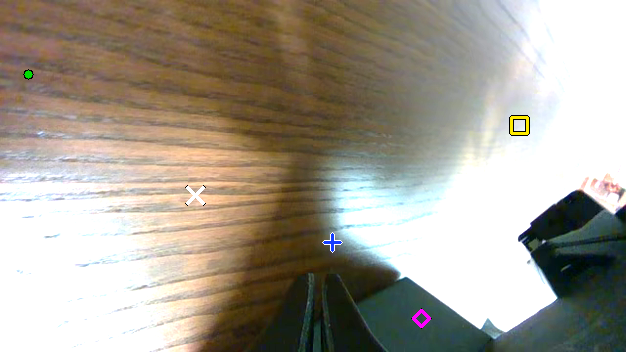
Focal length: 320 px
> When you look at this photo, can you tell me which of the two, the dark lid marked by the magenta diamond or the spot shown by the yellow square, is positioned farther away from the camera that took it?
The more distant is the spot shown by the yellow square.
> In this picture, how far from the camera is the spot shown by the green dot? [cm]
The camera is 7 cm from the spot shown by the green dot.
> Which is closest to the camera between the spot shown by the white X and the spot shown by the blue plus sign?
Looks like the spot shown by the white X.
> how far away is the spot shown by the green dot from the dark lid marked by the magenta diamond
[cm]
Best guess: 26 cm.
